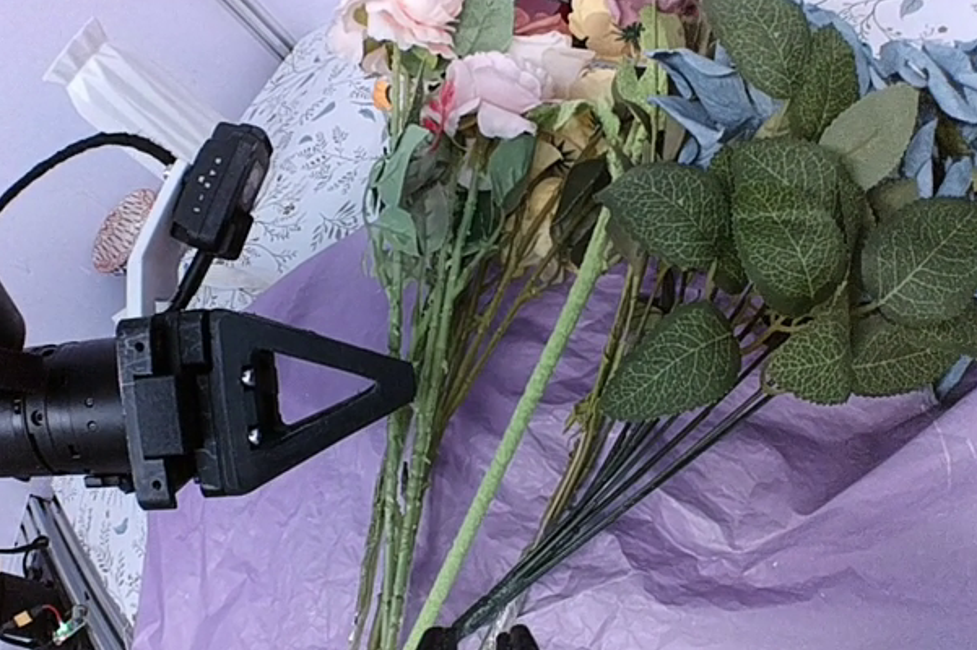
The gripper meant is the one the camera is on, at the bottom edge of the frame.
Tell me whether the jaws would still fall short of the dusty-blue roses once pushed 300 mm along their axis. (yes/no)
Answer:
no
In this wrist-cam shot, is the dusty-blue roses right of the fingers? (yes/no)
Answer:
yes
How far would the fingers have to move in a straight line to touch the dark veined leaves (mm)? Use a full sentence.
Answer:
From the end effector fingertips to the dark veined leaves it is 132 mm.
